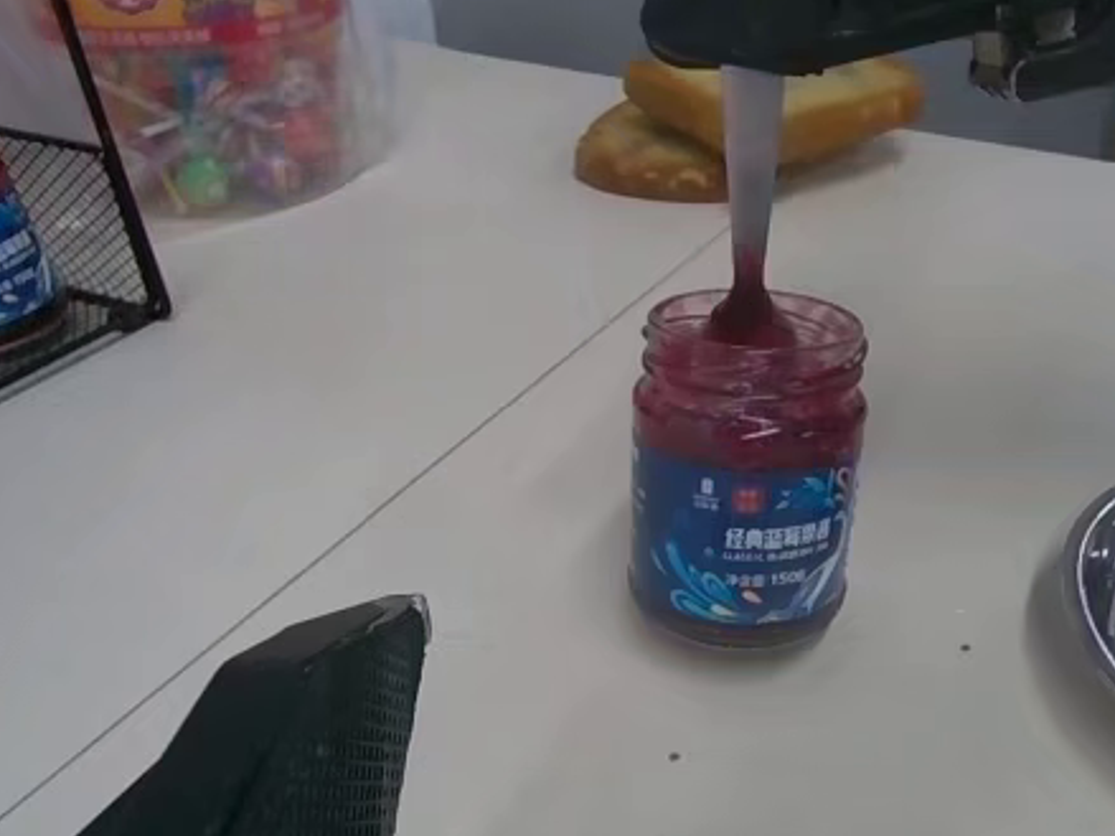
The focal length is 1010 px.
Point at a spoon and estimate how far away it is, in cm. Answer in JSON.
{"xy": [742, 199], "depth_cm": 23.6}
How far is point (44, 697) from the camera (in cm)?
24.8
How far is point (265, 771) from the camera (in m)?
0.07
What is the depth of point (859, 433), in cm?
22.9
